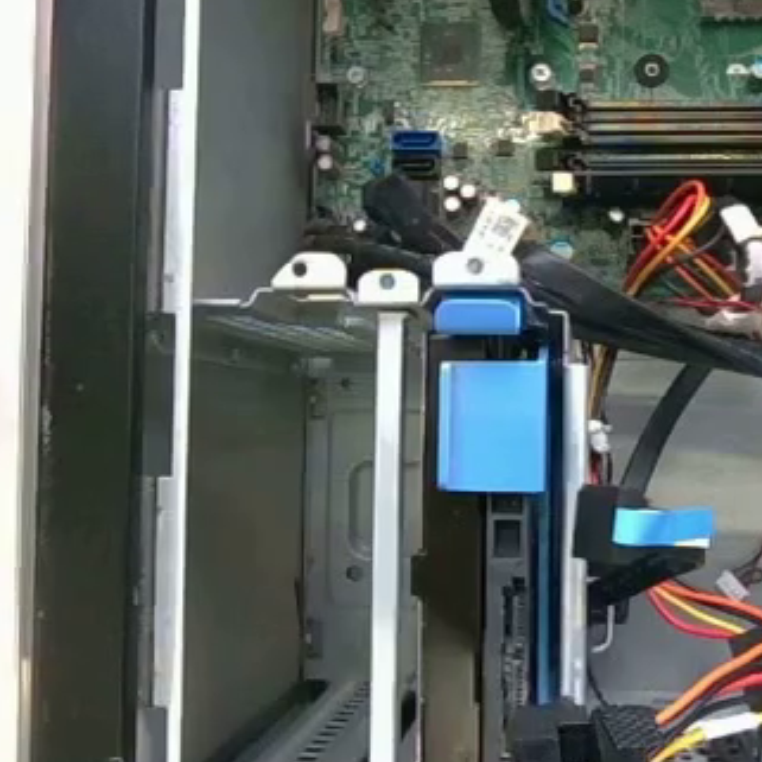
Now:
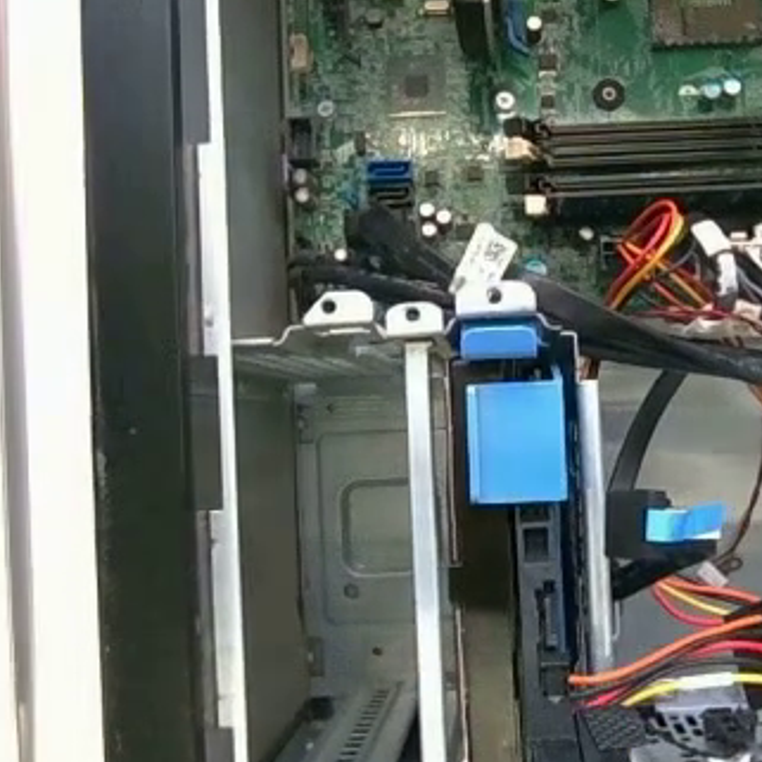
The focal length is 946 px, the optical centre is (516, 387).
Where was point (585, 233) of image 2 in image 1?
[614, 215]
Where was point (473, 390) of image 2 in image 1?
[448, 367]
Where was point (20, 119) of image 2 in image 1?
hidden
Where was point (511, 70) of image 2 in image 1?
[550, 41]
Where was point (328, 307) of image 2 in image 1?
[299, 269]
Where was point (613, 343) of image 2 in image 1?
[625, 330]
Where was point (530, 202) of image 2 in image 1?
[557, 179]
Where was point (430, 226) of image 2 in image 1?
[454, 200]
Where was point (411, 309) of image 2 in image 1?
[387, 276]
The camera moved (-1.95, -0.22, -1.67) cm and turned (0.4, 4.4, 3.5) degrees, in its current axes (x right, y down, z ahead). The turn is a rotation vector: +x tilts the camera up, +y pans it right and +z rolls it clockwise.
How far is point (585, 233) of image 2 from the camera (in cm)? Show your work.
Same point in image 1: (614, 215)
Lens distortion: small
Corrected for the turn = (614, 215) rotated by (-0.4, -4.4, -3.5) degrees = (531, 219)
Parallax in x = 531 - 585 = -54 px
Pixels from centre = 531 - 516 = 15 px
Depth = (focal length × move right - pixels from centre × move ahead) / parallax = (946 × (-1.95) - 15 × (-1.67)) / (-54) = (-1844.7 - (-25.05)) / (-54) = -1819.65 / (-54) = 33.7 cm
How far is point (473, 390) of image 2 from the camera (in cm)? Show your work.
Same point in image 1: (448, 367)
Lens distortion: small
Corrected for the turn = (448, 367) rotated by (-0.4, -4.4, -3.5) degrees = (374, 380)
Parallax in x = 374 - 473 = -99 px
Pixels from centre = 374 - 516 = -142 px
Depth = (focal length × move right - pixels from centre × move ahead) / parallax = (946 × (-1.95) - (-142) × (-1.67)) / (-99) = (-1844.7 - 237.14) / (-99) = -2081.84 / (-99) = 21.0 cm
